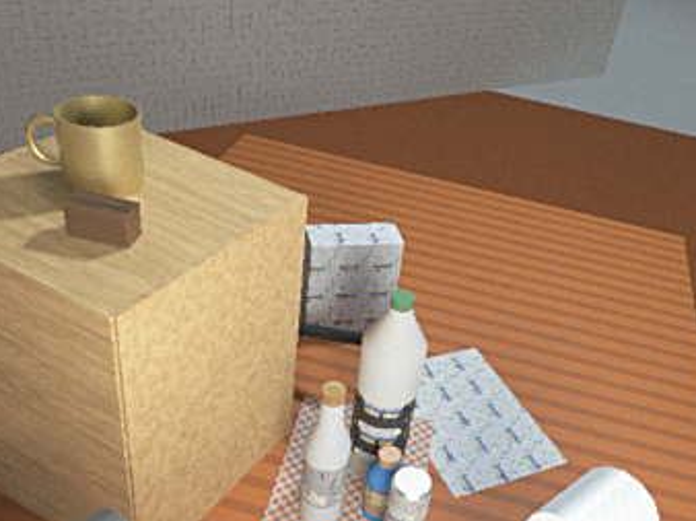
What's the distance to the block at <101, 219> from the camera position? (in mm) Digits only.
822
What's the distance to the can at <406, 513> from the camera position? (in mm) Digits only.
951
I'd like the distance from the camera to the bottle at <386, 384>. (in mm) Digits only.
1014
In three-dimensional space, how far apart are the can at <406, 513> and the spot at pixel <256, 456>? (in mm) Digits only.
271
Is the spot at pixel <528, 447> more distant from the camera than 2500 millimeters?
no
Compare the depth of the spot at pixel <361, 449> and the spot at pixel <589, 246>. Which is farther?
spot at pixel <589, 246>
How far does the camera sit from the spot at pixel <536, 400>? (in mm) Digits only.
1302
